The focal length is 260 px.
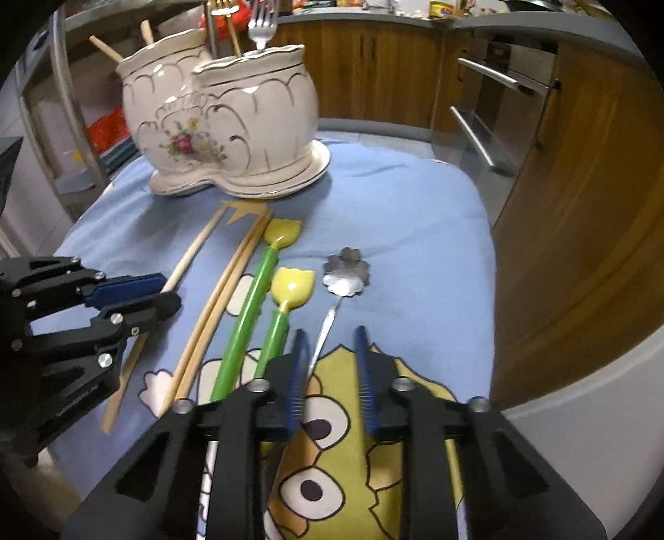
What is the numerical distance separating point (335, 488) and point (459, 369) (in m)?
0.084

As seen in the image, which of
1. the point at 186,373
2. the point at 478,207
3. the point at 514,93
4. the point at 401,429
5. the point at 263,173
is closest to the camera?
the point at 401,429

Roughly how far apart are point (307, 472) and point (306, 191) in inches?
7.47

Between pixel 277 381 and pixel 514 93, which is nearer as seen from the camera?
pixel 277 381

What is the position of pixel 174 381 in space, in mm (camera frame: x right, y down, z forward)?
(-85, 57, 109)

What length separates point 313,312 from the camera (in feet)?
0.446

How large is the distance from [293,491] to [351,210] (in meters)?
0.178

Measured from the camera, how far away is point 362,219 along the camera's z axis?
0.179m

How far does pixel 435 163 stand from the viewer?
0.751 feet

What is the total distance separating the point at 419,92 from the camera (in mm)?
1085

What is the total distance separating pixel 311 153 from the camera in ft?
0.600

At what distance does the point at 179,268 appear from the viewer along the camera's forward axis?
5.96 inches

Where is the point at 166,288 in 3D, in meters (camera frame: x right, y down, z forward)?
(-0.108, 0.009, 0.141)

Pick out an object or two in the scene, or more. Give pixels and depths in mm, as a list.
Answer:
- white floral ceramic utensil holder (233,121): 125 mm
- single wooden chopstick (191,258): 160 mm
- metal flower spoon (346,272): 149 mm
- blue cartoon-print cloth (394,216): 180 mm

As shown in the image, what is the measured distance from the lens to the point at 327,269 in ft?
0.496

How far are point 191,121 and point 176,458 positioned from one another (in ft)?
0.613

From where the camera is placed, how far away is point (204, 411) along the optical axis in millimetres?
69

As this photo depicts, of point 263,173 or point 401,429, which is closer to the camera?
point 401,429
